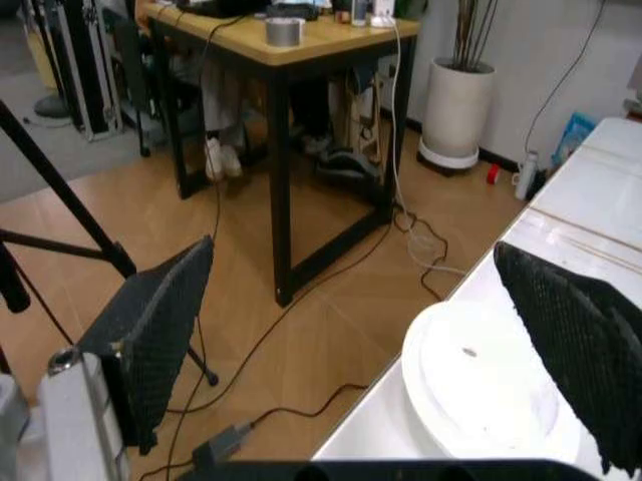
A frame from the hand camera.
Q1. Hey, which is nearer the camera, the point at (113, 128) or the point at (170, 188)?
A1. The point at (170, 188) sits closer.

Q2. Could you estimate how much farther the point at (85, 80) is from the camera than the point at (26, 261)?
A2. About 0.7 metres further away.

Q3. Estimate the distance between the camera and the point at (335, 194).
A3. 1.9 metres, roughly.

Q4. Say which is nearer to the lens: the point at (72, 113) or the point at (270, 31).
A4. That would be the point at (270, 31).

